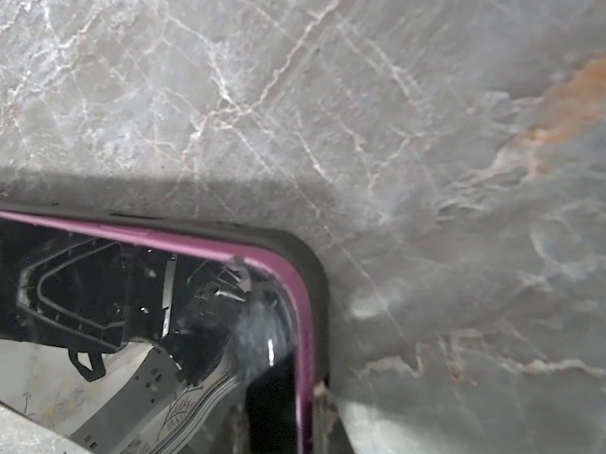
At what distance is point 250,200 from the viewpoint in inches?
4.07

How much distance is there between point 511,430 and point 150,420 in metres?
0.091

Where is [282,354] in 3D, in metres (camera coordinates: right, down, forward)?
(-0.005, 0.027, 0.100)

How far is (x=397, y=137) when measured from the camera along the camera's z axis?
0.281ft

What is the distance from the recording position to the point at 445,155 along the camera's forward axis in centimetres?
8.3

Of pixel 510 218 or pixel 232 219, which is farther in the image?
pixel 232 219

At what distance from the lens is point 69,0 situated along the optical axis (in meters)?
0.109

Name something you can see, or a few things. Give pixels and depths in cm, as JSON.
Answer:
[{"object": "dark phone case", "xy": [317, 283], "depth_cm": 9.9}]

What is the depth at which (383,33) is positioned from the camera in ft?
0.266

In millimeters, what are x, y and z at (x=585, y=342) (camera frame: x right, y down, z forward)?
(51, 19, 83)

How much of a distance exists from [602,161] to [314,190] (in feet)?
0.172

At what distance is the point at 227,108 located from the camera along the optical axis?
99 mm

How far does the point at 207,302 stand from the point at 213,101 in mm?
46

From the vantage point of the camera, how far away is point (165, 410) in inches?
4.71

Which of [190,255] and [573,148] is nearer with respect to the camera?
[573,148]

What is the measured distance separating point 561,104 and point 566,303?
0.111ft

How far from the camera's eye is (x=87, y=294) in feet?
0.395
